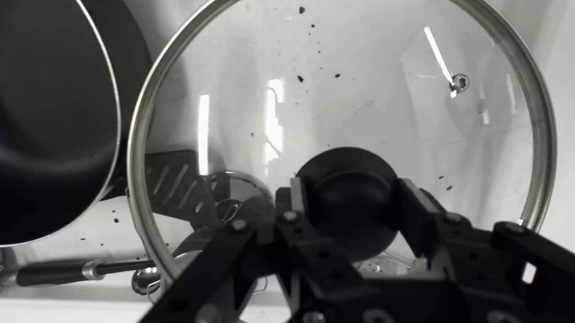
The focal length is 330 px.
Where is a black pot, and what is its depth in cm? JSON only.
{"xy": [77, 62], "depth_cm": 31.3}
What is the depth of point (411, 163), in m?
0.345
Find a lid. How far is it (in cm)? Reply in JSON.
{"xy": [404, 80], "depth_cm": 31.4}
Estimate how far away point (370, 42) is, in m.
0.305
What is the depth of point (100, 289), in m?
0.402
